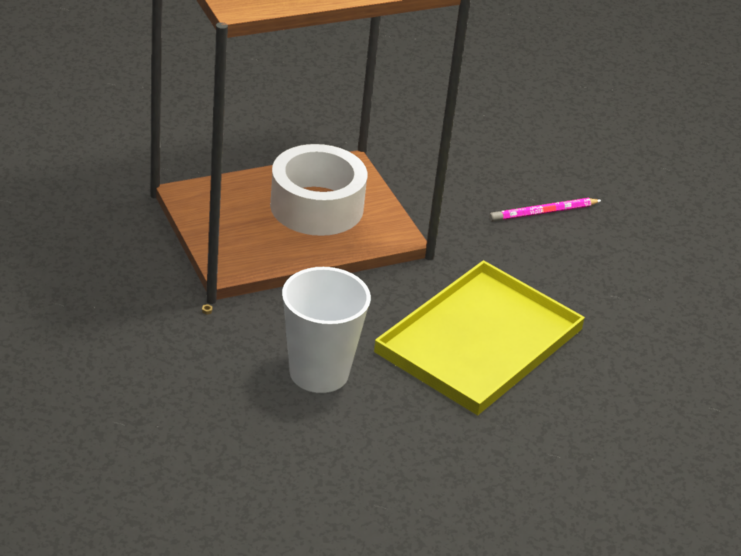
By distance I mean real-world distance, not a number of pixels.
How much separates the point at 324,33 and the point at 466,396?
70.6 centimetres

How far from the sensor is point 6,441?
5.220ft

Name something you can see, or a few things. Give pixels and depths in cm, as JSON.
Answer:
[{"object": "pencil", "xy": [542, 209], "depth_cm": 193.8}, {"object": "tray", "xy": [478, 337], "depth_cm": 176.3}]

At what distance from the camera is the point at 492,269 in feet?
6.020

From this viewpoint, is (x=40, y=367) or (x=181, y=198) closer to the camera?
(x=40, y=367)

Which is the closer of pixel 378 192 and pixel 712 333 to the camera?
pixel 712 333

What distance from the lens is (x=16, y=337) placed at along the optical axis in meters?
1.703

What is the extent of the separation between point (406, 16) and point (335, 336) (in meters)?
0.759

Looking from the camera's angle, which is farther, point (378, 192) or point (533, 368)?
point (378, 192)

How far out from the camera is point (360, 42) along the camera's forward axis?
2.199 meters

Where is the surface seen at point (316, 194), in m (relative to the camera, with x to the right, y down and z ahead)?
(-0.058, -0.089, 1.829)

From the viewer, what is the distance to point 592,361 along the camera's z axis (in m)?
1.753

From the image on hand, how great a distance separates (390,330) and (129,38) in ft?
2.092

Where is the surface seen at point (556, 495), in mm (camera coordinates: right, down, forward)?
(174, 203, 1600)

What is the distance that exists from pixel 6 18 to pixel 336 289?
734mm

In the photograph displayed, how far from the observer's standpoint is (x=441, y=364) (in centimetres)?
172.5

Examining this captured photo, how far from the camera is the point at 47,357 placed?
1.685 meters

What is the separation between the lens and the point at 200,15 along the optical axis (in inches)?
87.25
